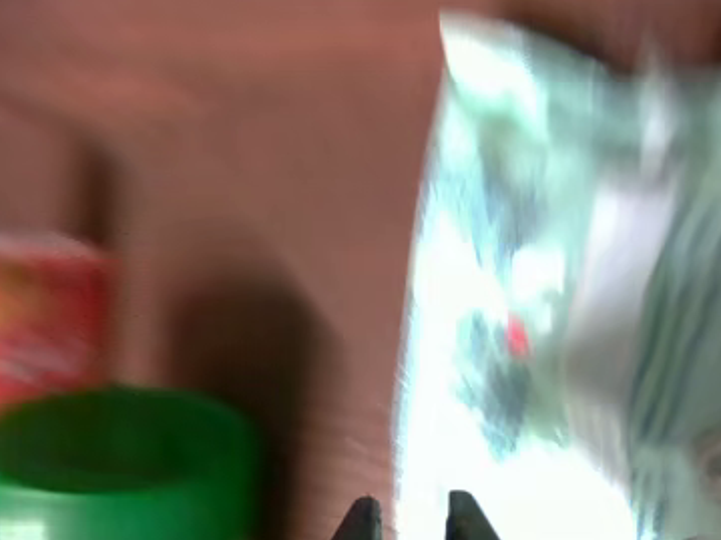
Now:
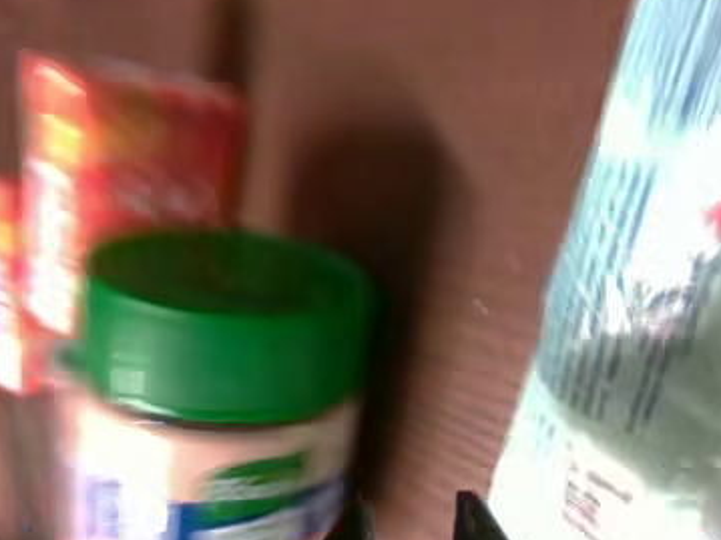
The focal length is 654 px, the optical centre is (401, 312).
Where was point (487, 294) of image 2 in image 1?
[357, 431]
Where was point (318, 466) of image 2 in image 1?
out of view
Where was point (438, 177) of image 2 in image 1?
[306, 330]
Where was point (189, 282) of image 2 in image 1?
[78, 457]
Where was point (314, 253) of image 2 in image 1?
[195, 404]
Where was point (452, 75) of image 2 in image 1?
[310, 243]
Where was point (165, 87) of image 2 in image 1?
[33, 255]
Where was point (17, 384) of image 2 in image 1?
out of view
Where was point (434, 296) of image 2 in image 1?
[312, 435]
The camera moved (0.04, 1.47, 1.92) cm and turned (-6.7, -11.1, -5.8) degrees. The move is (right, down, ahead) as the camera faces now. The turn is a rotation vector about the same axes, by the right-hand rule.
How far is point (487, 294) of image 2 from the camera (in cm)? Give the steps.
Same point in image 1: (357, 431)
Lens distortion: small
Without the rotation = (357, 431) rotated by (6.7, 11.1, 5.8) degrees = (476, 355)
Shift in y = 355 - 294 = 61 px
Pixels from centre = 355 - 312 = 43 px
Depth = (focal length · move down - pixels from centre · move ahead) / shift = (654 · 1.47 - 43 · 1.92) / 61 = (961.38 - 82.56) / 61 = 878.82 / 61 = 14.4 cm
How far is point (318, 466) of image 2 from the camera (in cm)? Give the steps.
Same point in image 1: out of view, so can't triangulate
Depth by eye ≈ 14.3 cm
